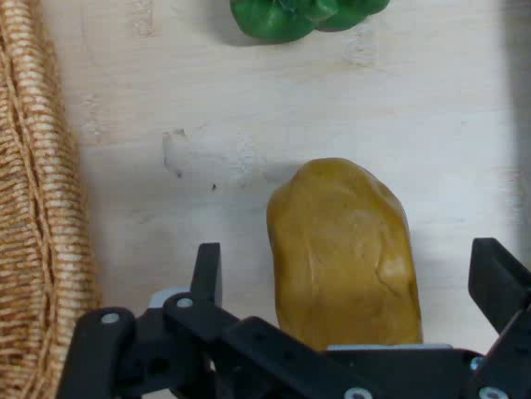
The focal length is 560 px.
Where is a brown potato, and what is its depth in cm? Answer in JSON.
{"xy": [345, 255], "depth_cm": 18.2}
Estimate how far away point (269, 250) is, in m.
0.23
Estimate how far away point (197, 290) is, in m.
0.15
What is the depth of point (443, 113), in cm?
22.9
